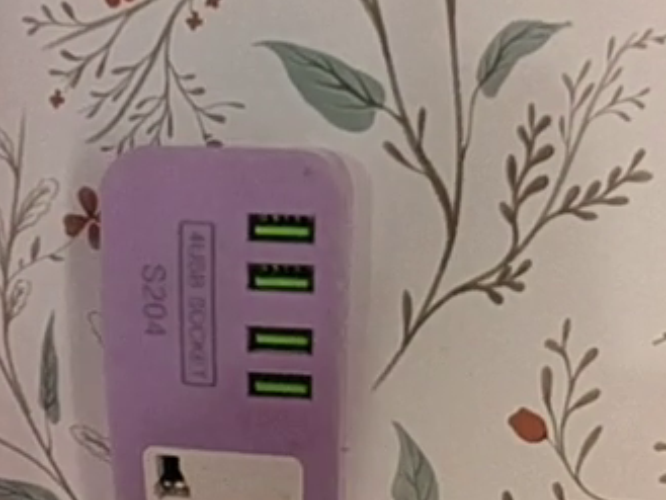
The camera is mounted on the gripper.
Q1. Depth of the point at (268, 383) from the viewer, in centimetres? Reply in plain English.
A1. In camera coordinates, the point at (268, 383) has a depth of 13.4cm.

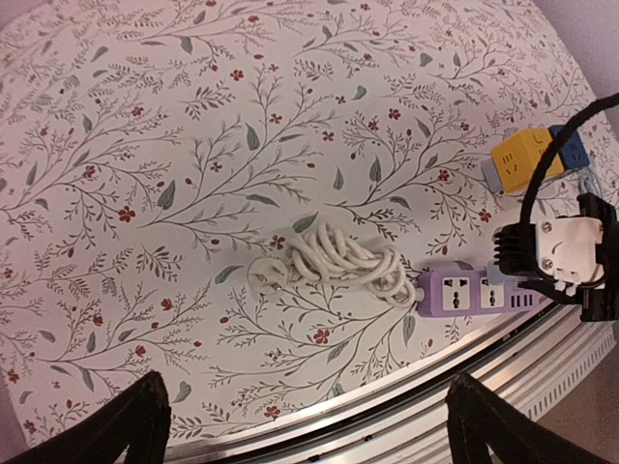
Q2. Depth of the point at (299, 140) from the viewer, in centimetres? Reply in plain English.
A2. In camera coordinates, the point at (299, 140) has a depth of 35.6cm.

